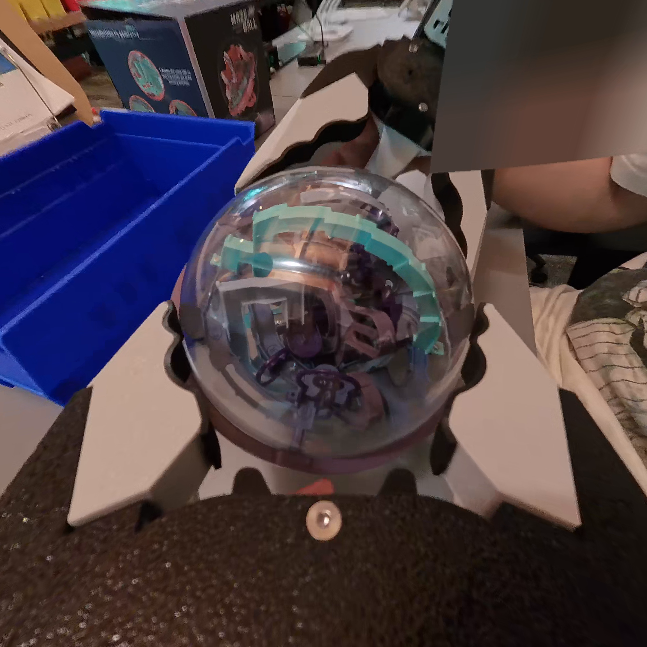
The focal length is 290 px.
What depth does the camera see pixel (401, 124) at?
approximately 7.3 inches
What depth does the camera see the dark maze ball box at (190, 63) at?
approximately 14.6 inches
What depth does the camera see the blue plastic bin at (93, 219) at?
approximately 14.3 inches
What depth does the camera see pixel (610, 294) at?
approximately 10.6 inches
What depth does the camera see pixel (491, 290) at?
approximately 11.0 inches
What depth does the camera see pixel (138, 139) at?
approximately 14.1 inches
